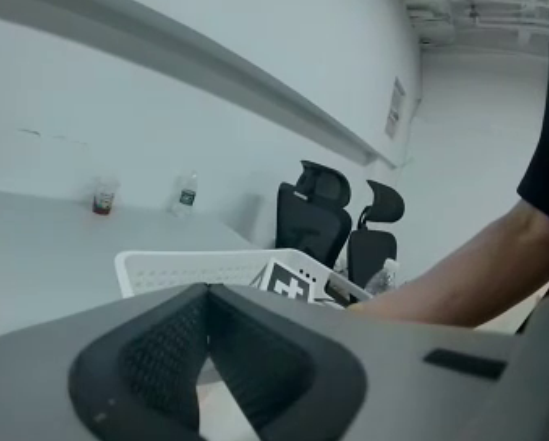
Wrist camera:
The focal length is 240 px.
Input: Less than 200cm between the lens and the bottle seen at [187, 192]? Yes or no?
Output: Yes.
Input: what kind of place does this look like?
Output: a plain white office-like room
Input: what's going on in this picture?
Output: a person's arm reaches toward a white plastic basket holding a few things, with two black office chairs and some drink containers by a white wall behind it and dark gripper jaws in front.
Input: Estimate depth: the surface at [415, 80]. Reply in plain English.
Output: The depth of the surface at [415, 80] is 262.7cm.
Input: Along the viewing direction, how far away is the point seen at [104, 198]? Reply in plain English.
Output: The distance from the camera to the point seen at [104, 198] is 70.7cm.
